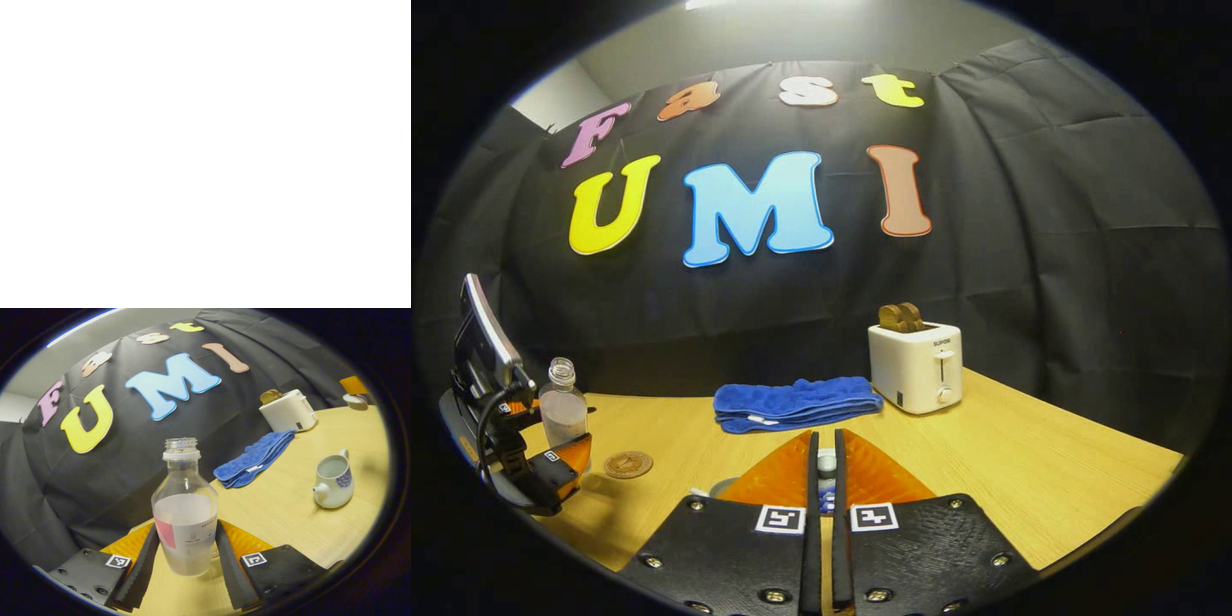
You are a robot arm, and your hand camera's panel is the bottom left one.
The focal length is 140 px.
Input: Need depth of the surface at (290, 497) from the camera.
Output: Depth: 25 centimetres.
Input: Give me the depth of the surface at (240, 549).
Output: Somewhere near 8 centimetres.
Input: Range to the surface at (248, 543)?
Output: About 9 centimetres.
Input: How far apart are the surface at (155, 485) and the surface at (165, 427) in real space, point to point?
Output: Estimated: 28 centimetres.
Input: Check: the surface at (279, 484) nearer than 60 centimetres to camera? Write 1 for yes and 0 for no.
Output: 1
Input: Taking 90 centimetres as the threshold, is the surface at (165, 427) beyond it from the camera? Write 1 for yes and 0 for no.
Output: 0
